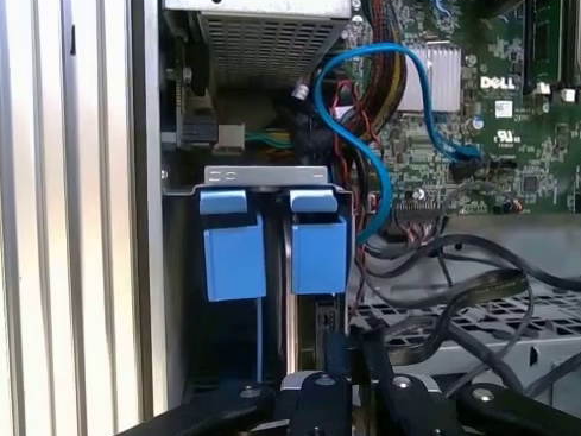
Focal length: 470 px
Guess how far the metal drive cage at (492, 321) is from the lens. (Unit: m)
0.282 meters or so.
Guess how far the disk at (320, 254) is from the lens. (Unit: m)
0.174 meters or so.
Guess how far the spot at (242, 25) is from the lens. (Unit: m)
0.165 meters or so.
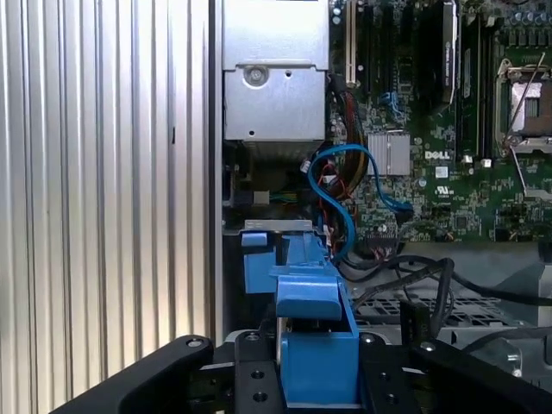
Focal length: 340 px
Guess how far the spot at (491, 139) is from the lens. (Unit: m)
0.352 meters or so.
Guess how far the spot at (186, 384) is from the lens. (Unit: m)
0.104 meters or so.
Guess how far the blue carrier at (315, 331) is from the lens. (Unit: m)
0.109 meters or so.
